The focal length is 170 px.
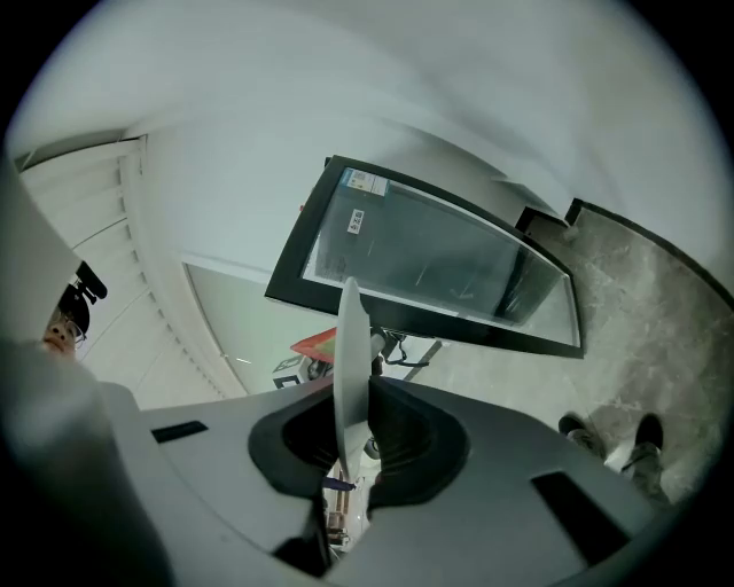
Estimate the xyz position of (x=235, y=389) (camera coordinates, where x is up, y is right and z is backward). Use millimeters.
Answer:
(-1790, -2440, -2526)

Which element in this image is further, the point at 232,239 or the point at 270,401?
the point at 232,239

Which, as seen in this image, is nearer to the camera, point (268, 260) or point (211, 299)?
point (268, 260)

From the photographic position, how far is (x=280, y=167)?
2.245ft

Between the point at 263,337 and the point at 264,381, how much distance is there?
1307 mm

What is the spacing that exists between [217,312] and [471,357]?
7.966ft

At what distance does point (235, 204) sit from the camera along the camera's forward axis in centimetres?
77.8

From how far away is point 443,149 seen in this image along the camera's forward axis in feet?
2.056

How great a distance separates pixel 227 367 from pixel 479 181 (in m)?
3.581

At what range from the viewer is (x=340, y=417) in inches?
3.33

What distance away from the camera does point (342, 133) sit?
0.601 metres

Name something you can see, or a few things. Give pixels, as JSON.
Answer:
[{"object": "plate", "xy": [348, 334]}, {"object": "watermelon", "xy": [312, 341]}]

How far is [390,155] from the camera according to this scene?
66.1 cm

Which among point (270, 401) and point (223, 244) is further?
point (223, 244)

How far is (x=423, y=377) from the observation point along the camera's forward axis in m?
1.757

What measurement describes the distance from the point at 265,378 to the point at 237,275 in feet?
6.774

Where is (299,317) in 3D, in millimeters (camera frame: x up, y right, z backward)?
(-211, -591, -1469)

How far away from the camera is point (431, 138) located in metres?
0.599
